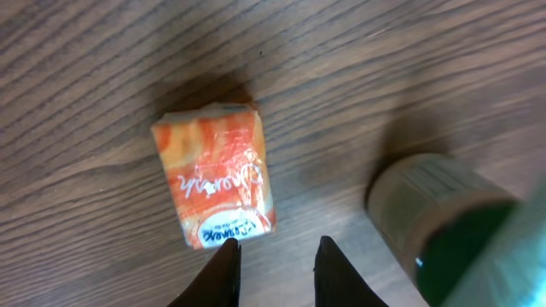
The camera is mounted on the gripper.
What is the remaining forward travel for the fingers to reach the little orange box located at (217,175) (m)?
0.049 m
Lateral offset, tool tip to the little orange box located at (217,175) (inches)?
Left: 1.1 in
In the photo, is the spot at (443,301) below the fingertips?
Yes
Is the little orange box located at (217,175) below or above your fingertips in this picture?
Above
